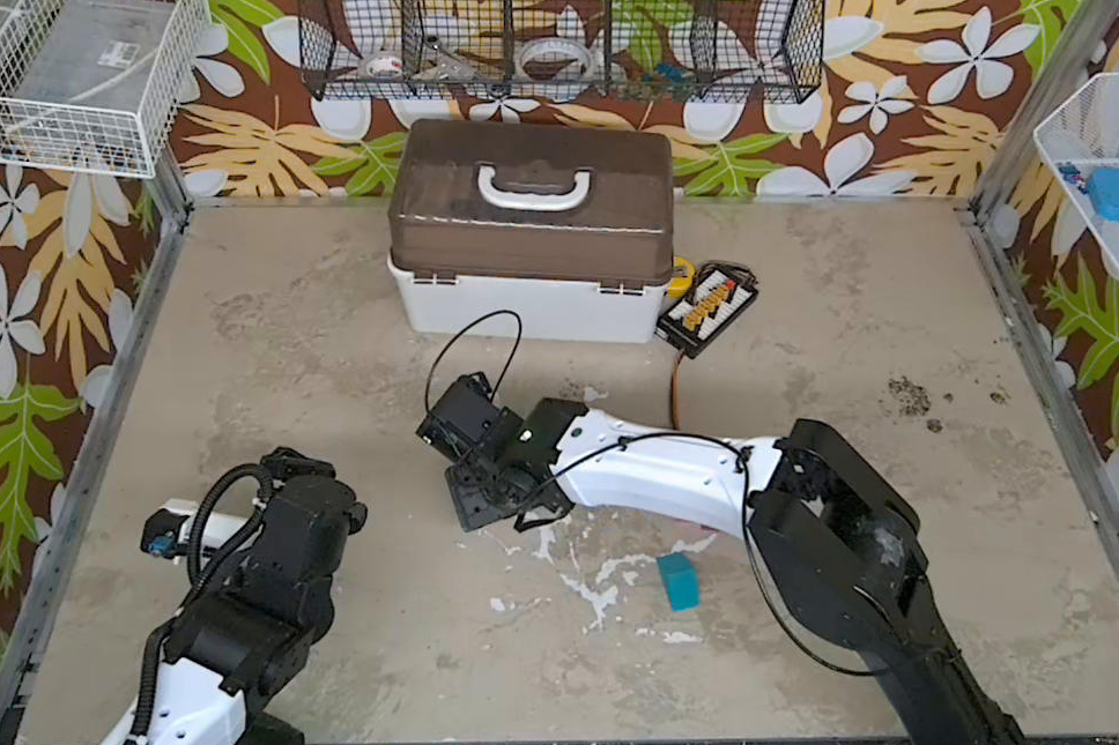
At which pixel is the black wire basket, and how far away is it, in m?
(412, 4), 0.980 m
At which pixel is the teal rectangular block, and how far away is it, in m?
(680, 579), 0.878 m
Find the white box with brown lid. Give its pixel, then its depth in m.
(496, 229), 0.908 m
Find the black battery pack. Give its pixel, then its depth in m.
(720, 293), 1.107 m
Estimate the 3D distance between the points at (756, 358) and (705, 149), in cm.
31.4
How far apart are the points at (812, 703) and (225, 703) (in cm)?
54.9
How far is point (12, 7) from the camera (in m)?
0.830
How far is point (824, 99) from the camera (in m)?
1.133
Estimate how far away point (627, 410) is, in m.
1.014
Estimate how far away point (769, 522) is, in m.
0.522
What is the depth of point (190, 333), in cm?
109.9
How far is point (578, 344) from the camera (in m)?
1.058
